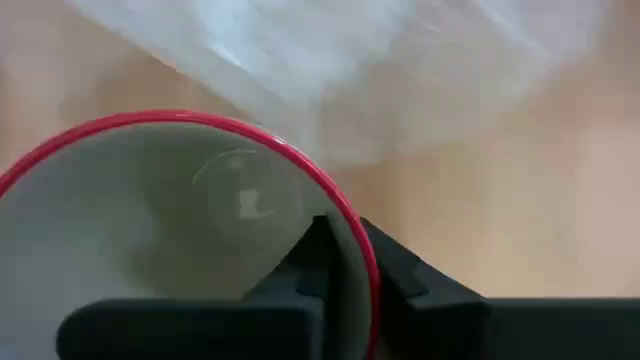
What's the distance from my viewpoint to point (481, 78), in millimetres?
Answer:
The camera is 165 millimetres from point (481, 78).
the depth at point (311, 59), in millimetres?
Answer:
I'd estimate 164 millimetres.
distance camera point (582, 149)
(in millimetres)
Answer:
Point (582, 149) sits about 169 millimetres away.
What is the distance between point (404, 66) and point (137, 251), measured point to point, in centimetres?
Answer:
14.6 centimetres
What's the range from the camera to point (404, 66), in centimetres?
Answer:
Roughly 16.5 centimetres from the viewpoint.
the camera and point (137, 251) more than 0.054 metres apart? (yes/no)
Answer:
Yes
